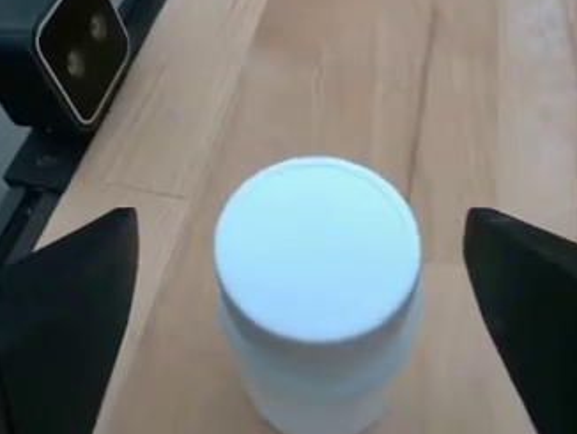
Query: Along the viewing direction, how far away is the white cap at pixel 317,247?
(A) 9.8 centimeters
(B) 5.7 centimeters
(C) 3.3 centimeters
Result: A
